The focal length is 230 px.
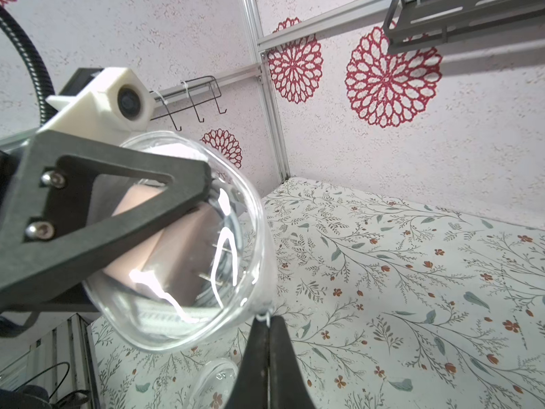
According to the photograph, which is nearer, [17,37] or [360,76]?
[17,37]

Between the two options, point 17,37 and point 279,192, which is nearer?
point 17,37

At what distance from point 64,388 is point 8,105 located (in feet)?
1.608

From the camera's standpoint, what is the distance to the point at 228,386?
13.67 inches

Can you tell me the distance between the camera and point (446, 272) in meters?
0.415

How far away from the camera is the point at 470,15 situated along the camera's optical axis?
1.112 ft

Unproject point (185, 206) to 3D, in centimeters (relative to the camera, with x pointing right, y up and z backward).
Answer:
(-3.9, -0.1, -10.0)

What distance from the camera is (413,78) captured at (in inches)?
19.49

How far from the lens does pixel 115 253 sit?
0.091 meters

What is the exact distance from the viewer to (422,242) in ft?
1.578

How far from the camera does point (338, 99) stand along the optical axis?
63.2cm

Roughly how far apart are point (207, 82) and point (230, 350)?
59.5cm

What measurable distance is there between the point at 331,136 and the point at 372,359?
551mm

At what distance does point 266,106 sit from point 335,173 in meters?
0.323

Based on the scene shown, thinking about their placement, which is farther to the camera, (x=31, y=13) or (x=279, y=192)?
(x=279, y=192)

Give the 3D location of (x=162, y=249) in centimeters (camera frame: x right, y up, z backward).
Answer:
(-4.6, -1.8, -9.5)

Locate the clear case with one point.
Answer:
(192, 300)

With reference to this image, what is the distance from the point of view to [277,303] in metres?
0.444
